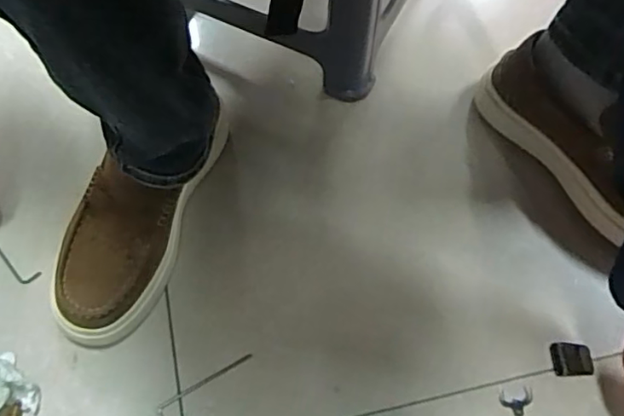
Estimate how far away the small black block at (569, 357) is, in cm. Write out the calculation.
Edges: (550, 358), (592, 358)
Actual span ≈ 3.8 cm
Apparent span = 592 - 550 = 42 px
Focal length ≈ 580 px
Distance = focal length × actual span / apparent span = 580 × 3.8 / 42 = 52.5 cm
